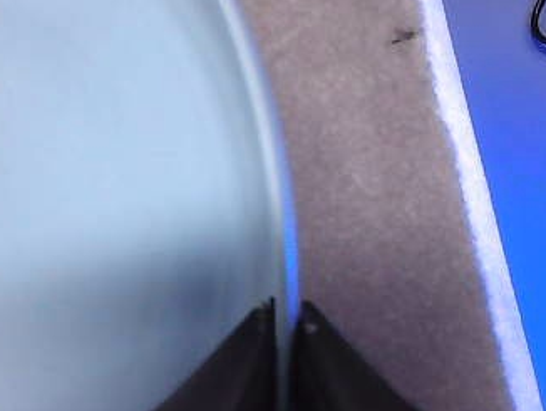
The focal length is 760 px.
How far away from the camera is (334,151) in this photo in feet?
0.835

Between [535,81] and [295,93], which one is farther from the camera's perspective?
[535,81]

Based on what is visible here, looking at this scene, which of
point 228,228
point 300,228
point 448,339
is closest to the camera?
point 228,228

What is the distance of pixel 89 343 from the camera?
165mm

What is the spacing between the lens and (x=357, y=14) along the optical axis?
259 millimetres

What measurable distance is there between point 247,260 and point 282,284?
0.017 m

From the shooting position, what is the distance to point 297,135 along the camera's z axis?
0.860 feet

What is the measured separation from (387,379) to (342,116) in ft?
0.284

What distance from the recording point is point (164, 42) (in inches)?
6.38

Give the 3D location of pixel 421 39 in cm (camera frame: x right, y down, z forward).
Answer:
(4.9, -5.5, 24.7)

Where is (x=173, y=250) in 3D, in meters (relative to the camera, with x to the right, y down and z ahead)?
(-0.021, 0.009, 0.159)

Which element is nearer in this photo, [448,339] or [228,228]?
[228,228]

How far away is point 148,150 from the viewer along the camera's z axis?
0.163 meters

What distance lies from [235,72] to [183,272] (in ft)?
0.139

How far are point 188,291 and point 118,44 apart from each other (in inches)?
2.22

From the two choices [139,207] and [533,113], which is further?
[533,113]

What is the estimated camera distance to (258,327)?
0.119 m

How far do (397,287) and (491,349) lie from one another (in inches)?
1.30

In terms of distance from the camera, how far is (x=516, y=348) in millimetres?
221

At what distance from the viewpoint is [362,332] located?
0.238 metres

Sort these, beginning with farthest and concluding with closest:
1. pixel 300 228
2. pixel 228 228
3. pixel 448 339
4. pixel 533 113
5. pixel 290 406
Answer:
pixel 533 113 > pixel 300 228 > pixel 448 339 > pixel 228 228 > pixel 290 406

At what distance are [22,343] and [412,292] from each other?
11.6 centimetres

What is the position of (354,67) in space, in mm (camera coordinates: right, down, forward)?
(28, -47, 257)
